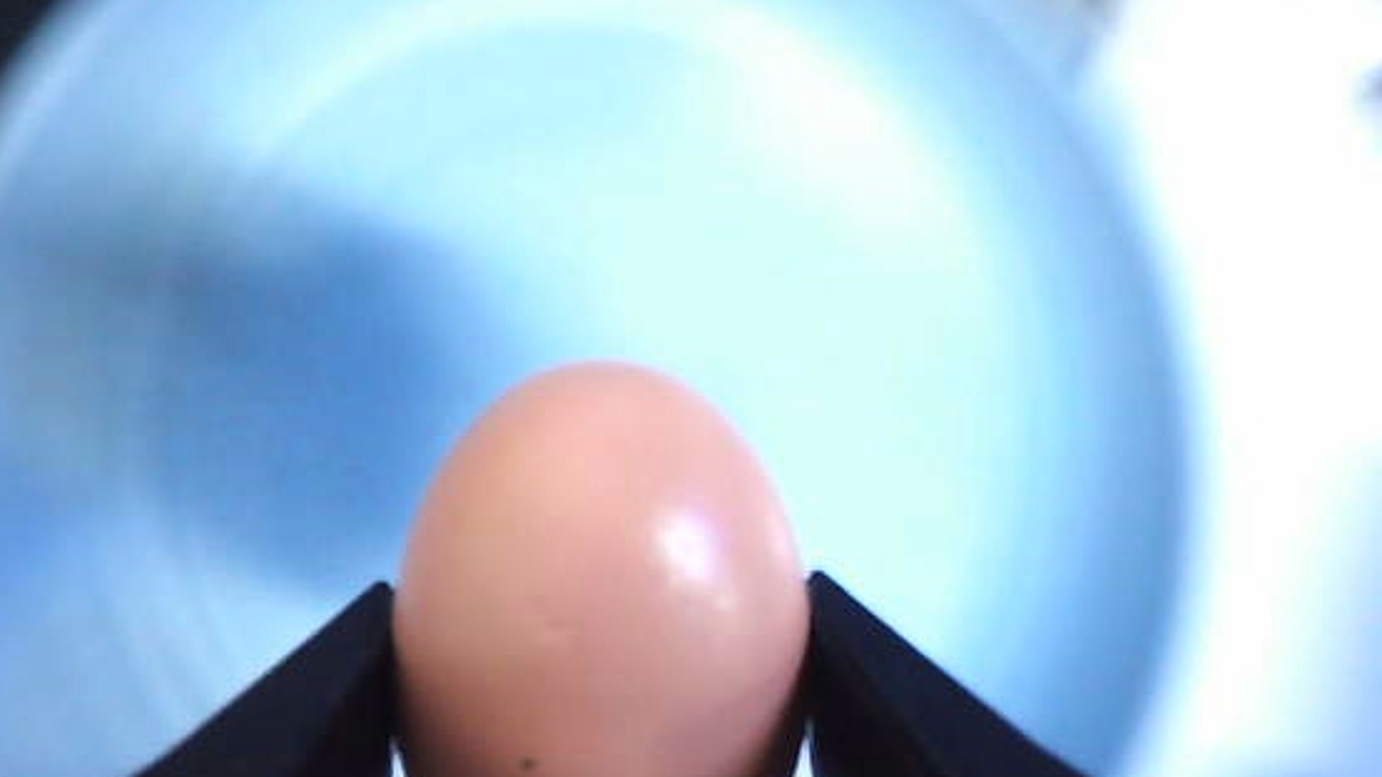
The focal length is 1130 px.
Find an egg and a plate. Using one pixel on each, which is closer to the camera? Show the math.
Egg: at (598, 616), depth ≈ 9.1 cm
Plate: at (267, 180), depth ≈ 23.2 cm
Compare the depths: 9.1 < 23.2
Closer to the camera: egg
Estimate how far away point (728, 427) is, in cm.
10.9
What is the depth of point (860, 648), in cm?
10.3
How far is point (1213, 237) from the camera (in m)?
0.282
